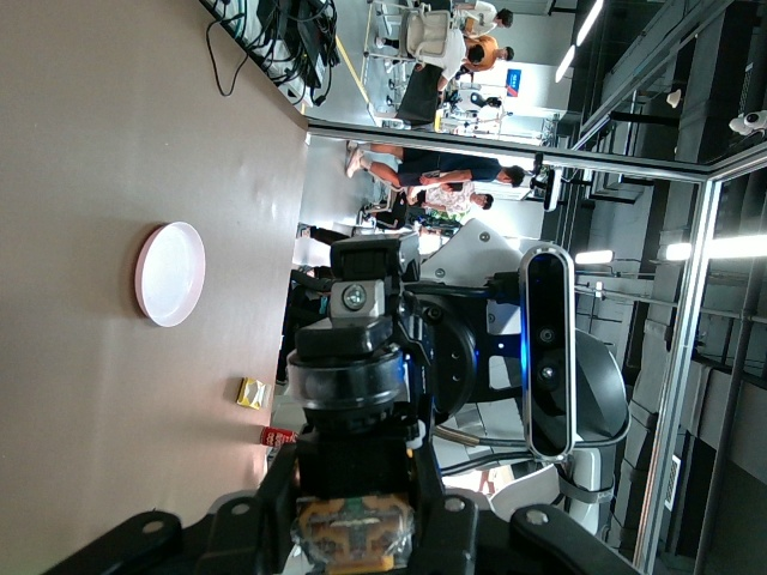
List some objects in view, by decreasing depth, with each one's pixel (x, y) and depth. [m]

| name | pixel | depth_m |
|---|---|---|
| red can | [271, 436] | 1.497 |
| white plate | [170, 266] | 0.802 |

